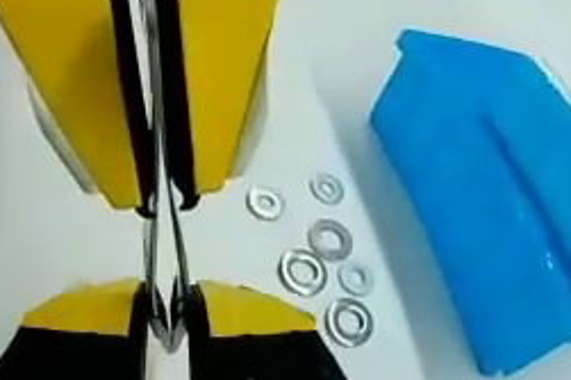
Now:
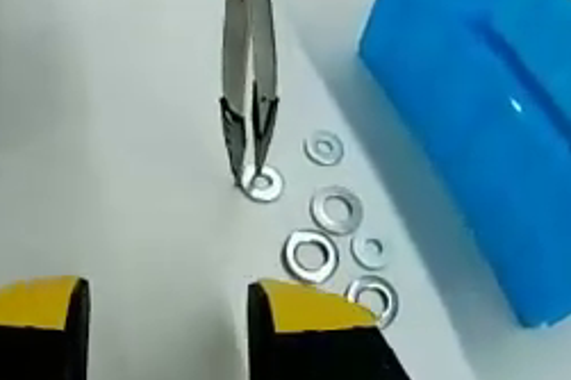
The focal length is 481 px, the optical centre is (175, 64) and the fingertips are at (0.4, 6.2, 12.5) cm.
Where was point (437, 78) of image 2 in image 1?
[435, 149]
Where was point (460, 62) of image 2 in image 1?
[456, 140]
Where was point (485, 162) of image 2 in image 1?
[466, 222]
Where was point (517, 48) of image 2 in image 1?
[510, 141]
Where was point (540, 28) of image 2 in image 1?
[534, 124]
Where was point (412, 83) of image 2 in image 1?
[413, 150]
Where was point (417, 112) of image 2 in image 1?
[413, 174]
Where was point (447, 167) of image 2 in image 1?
[432, 225]
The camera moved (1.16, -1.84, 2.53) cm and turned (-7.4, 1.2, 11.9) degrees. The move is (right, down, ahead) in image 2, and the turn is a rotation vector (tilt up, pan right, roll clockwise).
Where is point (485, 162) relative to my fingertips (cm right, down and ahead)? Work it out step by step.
Same point in image 1: (466, 222)
Lens distortion: large, but it has little effect on this depth
With the camera's turn undone = (466, 222) rotated by (7.4, -1.2, -11.9) degrees = (464, 95)
Shift in y = 95 - 162 = -67 px
Pixels from centre = 95 - 64 = 31 px
Depth = (focal length * move down - pixels from centre * move ahead) / shift = (481 * (-1.84) - 31 * 2.53) / (-67) = (-885.04 - 78.43) / (-67) = -963.47 / (-67) = 14.4 cm
Right of the camera ~ 11.1 cm
Down from the camera ~ 3.5 cm
From the fingertips = (right, down, depth) - fingertips = (11.1, 3.5, 14.4) - (0.4, 6.2, 12.5) = (10.7, -2.7, 1.9) cm
Between the fingers? no
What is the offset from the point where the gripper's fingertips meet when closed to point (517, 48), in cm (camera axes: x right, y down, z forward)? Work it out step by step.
Same point in image 1: (510, 141)
Lens distortion: too large to triangulate
Depth by eye ~ 22.5 cm
Right of the camera ~ 19.6 cm
Down from the camera ~ -0.9 cm
From the fingertips = (right, down, depth) - fingertips = (19.6, -0.9, 22.5) - (0.4, 6.2, 12.5) = (19.2, -7.1, 10.0) cm
Between the fingers? no
